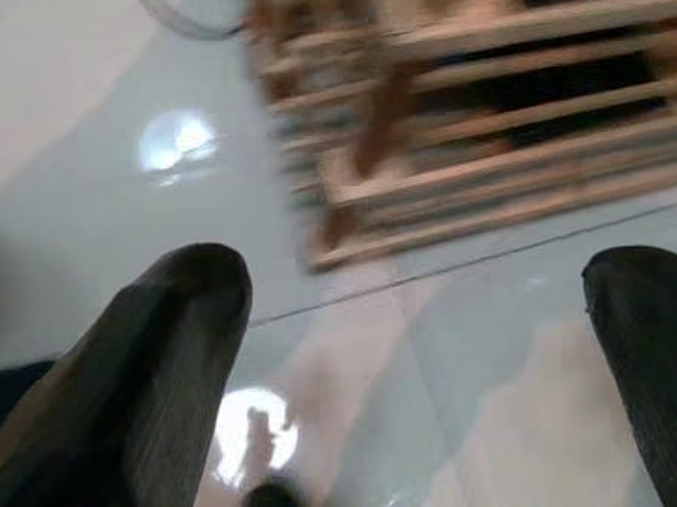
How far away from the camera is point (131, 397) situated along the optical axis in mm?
66

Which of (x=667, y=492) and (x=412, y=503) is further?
(x=412, y=503)

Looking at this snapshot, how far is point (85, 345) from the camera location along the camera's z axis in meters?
0.070

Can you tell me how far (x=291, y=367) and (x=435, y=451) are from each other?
185 mm

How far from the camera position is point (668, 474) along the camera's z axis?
7.7 centimetres

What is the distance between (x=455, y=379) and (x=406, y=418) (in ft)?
0.232

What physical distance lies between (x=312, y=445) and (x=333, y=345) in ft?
0.353

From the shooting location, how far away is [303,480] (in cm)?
67.2

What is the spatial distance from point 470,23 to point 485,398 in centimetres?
51.7

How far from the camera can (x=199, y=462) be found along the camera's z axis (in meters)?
0.087

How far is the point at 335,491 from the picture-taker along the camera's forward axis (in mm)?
673

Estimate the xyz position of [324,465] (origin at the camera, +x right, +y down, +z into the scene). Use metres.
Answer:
(-0.014, 0.225, 0.678)

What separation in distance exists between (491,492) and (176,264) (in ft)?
2.244

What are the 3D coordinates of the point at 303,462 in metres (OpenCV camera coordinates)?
(-0.036, 0.221, 0.676)

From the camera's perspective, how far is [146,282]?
0.263 feet

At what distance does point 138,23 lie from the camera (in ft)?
2.666

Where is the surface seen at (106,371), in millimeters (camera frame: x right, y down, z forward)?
(-24, 12, 67)

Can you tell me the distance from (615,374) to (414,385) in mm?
625

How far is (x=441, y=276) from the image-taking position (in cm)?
72.0
